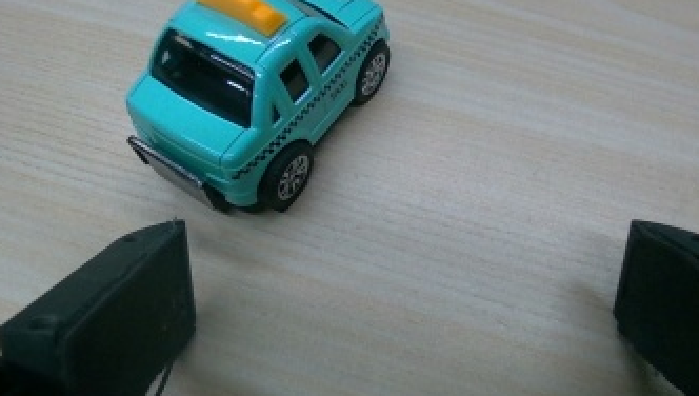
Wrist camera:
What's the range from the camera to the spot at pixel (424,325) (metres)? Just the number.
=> 0.10
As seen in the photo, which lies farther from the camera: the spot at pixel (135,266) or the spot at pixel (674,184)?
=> spot at pixel (674,184)
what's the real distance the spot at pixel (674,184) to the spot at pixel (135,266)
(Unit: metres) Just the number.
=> 0.12
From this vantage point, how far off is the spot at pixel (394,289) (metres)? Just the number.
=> 0.10
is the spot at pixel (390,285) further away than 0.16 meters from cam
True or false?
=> false
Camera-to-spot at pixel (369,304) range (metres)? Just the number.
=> 0.10
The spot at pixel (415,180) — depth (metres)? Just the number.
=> 0.11
